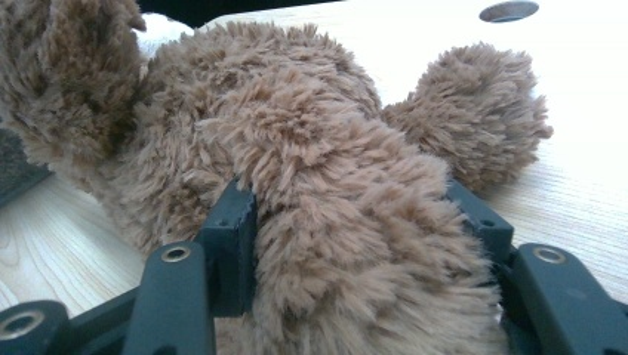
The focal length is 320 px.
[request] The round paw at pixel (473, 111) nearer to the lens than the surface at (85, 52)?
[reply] no
